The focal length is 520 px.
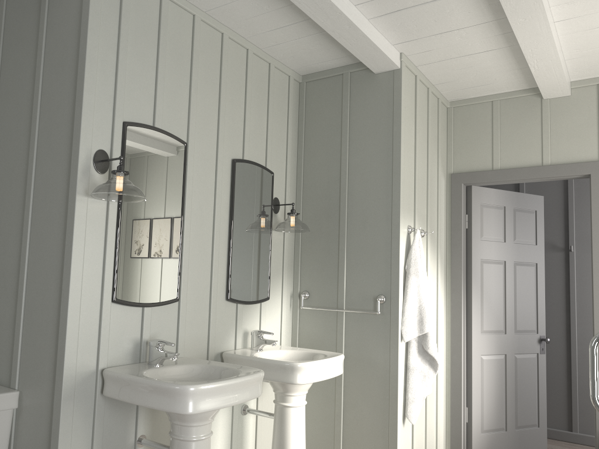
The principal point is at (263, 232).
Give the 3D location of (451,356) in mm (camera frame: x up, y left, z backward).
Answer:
(-939, -1422, -3902)

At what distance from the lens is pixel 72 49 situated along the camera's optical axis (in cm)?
232

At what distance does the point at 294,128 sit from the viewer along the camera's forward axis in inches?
144

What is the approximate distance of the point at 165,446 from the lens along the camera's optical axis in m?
2.33

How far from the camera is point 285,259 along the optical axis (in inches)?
137

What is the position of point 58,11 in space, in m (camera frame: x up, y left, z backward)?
(1.03, 0.96, -2.42)

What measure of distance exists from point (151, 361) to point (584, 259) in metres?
4.05

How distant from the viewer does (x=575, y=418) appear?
4515mm

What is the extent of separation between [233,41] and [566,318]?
3798 mm

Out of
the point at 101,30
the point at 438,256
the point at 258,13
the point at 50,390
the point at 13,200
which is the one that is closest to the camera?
the point at 50,390

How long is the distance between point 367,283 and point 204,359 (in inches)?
45.0

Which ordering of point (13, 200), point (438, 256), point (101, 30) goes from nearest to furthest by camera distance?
point (101, 30)
point (13, 200)
point (438, 256)

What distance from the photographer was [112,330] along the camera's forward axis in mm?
2327

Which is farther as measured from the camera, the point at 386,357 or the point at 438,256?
the point at 438,256

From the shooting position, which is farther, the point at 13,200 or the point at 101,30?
the point at 13,200

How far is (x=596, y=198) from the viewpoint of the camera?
11.4 ft

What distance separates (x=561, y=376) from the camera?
182 inches

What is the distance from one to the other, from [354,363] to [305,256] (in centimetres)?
78

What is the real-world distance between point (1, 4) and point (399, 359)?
2.98 meters

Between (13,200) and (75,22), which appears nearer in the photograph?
(75,22)

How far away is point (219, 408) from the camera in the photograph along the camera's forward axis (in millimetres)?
2066

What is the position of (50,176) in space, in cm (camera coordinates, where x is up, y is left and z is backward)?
(25, 96, -233)

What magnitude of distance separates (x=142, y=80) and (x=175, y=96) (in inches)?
8.7
